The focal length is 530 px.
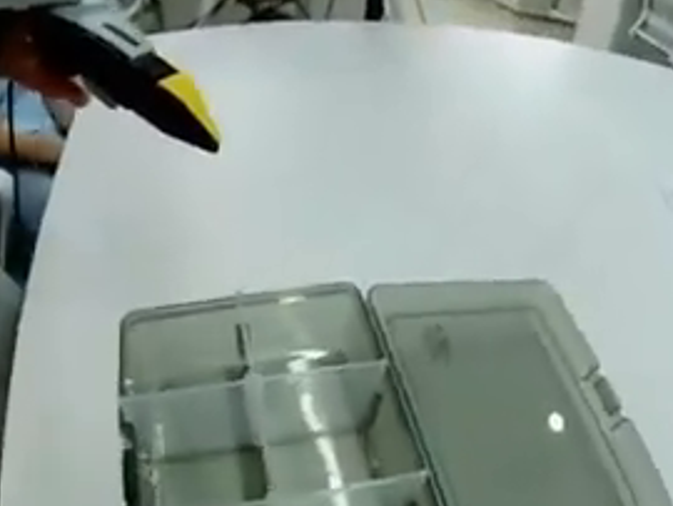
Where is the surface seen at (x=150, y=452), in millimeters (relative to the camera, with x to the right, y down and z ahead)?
(-86, 88, 218)

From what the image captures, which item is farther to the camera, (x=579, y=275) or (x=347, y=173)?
(x=347, y=173)

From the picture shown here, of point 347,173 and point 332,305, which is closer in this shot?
point 332,305

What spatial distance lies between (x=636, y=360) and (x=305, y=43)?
56.4cm

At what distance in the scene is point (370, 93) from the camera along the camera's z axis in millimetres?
553

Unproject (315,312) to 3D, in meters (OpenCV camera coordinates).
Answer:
(-0.010, 0.029, 0.256)

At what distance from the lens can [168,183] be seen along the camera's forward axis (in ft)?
1.316

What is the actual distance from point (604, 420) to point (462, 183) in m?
0.242

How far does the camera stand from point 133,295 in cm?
30.7

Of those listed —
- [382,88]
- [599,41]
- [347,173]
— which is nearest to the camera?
[347,173]

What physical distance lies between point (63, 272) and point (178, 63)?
382 mm

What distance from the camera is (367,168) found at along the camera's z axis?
430mm

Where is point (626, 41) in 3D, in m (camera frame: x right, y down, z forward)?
(1.983, -1.603, 3.100)

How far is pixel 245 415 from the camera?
0.219 m

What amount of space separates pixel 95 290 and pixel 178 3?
259.9 cm

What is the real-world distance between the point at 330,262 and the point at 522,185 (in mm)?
202

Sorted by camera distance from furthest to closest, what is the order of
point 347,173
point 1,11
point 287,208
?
point 347,173 → point 287,208 → point 1,11

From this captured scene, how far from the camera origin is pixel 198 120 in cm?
24.0

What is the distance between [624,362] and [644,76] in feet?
2.571

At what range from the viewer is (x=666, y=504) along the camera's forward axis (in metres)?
0.189

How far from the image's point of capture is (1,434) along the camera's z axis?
24.6 cm

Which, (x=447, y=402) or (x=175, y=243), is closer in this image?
(x=447, y=402)

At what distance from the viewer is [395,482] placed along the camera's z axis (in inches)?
6.93
